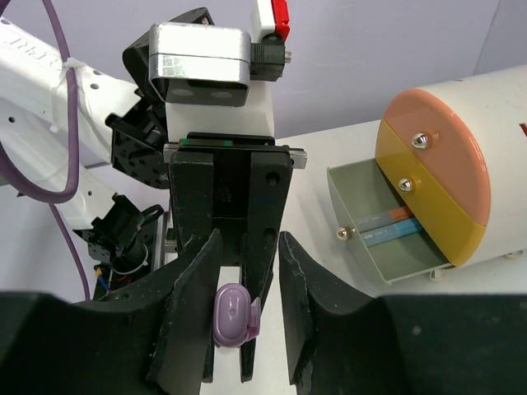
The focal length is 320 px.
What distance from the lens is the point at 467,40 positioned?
69.3 centimetres

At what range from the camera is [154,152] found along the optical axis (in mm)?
267

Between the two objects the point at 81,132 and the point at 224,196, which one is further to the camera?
the point at 81,132

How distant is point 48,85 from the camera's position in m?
0.270

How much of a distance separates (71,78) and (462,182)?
39.2 centimetres

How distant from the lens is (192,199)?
16.7 cm

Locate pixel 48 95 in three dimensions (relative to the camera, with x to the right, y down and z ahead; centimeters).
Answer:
(-18.5, -9.2, 27.4)

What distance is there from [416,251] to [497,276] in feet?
0.376

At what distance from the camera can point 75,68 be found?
281mm

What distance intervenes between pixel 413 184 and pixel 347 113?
16.12 inches

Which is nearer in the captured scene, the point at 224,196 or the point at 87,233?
the point at 224,196

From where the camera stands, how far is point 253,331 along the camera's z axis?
0.130m

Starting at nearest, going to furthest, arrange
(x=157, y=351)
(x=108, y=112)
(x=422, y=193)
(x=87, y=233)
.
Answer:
(x=157, y=351), (x=108, y=112), (x=422, y=193), (x=87, y=233)

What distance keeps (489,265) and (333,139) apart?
390mm

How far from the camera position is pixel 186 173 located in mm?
161

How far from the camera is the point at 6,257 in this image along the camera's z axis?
2.032 feet

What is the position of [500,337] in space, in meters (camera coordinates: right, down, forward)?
(0.023, 0.013, 0.031)
